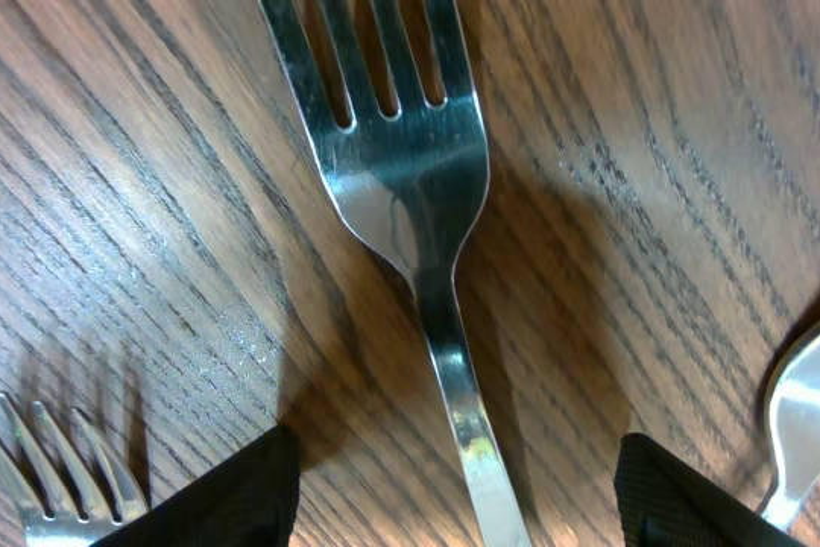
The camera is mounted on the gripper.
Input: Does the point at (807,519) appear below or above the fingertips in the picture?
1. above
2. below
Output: 2. below
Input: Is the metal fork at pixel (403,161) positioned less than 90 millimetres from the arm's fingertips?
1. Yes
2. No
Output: 1. Yes
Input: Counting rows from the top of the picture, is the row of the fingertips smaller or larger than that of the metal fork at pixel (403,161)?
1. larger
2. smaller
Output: 1. larger
